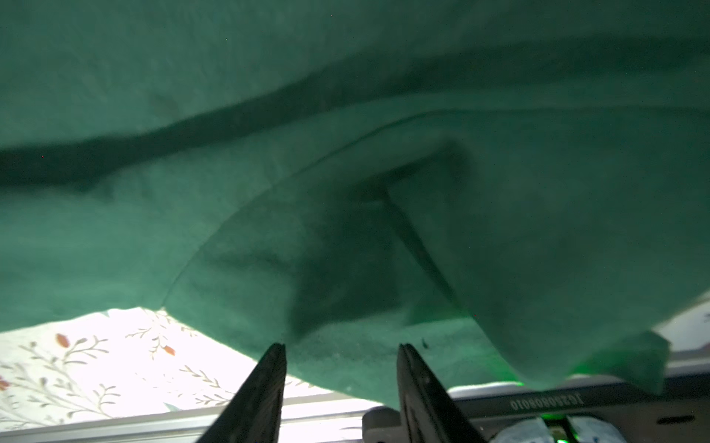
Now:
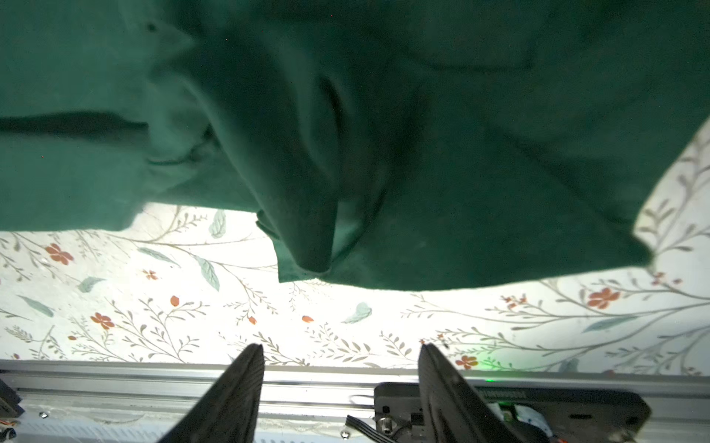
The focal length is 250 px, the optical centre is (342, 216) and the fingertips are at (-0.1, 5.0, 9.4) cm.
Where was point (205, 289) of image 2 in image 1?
[92, 318]
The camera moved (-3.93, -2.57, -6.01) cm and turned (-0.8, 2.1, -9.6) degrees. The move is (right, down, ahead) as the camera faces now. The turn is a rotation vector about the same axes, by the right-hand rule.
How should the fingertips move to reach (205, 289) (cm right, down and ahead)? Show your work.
In image 1: (92, 318)
Lens distortion: small
Without the rotation = (92, 318) rotated by (0.8, -2.1, 9.6) degrees = (60, 273)
Disparity in x = 60 - 205 = -145 px
Pixels from centre = 60 - 342 = -282 px
Depth = (focal length × move right - pixels from centre × move ahead) / disparity = (250 × (-3.93) - (-282) × (-6.01)) / (-145) = (-982.5 - 1694.82) / (-145) = -2677.32 / (-145) = 18.5 cm
Right of the camera ≈ -10.2 cm
Down from the camera ≈ 5.1 cm
From the fingertips = (right, down, depth) - fingertips = (-10.2, 5.1, 18.5) - (-0.1, 5.0, 9.4) = (-10.1, 0.1, 9.1) cm
Would the fingertips close on that exact spot? no
